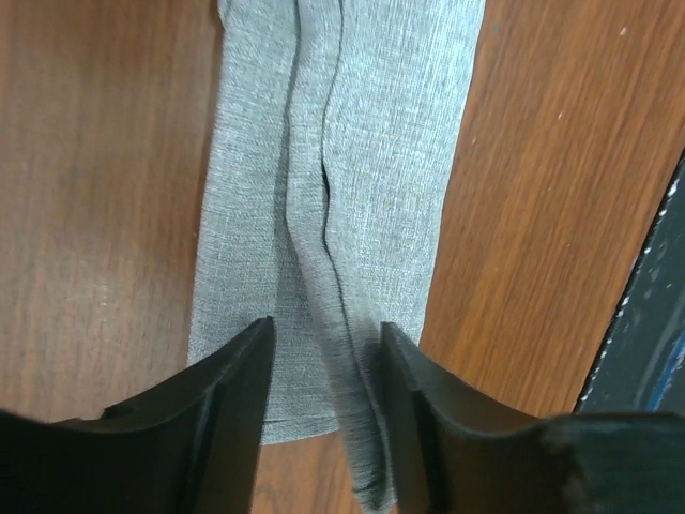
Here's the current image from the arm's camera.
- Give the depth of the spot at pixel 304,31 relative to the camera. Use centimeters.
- Maybe 14.1 cm.
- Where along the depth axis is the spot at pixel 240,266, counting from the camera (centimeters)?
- Looks like 15.5 cm.
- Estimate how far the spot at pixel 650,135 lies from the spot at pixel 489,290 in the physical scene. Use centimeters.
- Roughly 12.0 cm.
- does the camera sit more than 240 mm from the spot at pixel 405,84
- no
